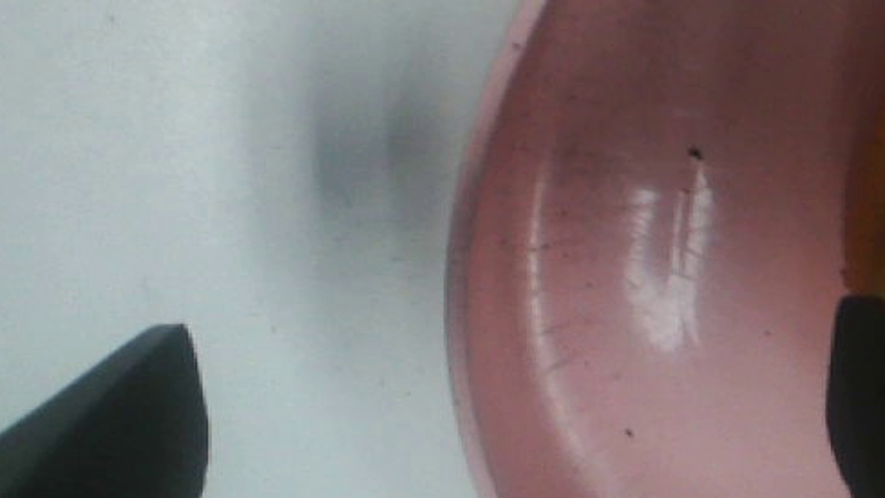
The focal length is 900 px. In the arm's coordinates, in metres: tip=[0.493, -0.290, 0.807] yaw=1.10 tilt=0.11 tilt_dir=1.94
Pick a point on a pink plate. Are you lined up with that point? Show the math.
Pink plate: pixel (724, 6)
Where the gripper would land: (480, 265)
Error right in the image ≈ 0.039 m
Error up in the image ≈ 0.045 m
Image right, in the arm's axes = (cos(yaw), sin(yaw)) = (cos(1.10), sin(1.10)) = (0.454, 0.891)
Image up, in the arm's axes = (-sin(yaw), cos(yaw)) = (-0.891, 0.454)
Move = error right · image right + error up · image up = 0.039 · (0.454, 0.891) + 0.045 · (-0.891, 0.454) = (-0.022, 0.055) m
Goal = tip + move = (0.493, -0.290) + (-0.022, 0.055) = (0.471, -0.235) m
Length of the move = √((-0.022)² + 0.055²) = 0.059 m
Lined up (within 0.02 m)? 0.059 ≥ 0.02, so no
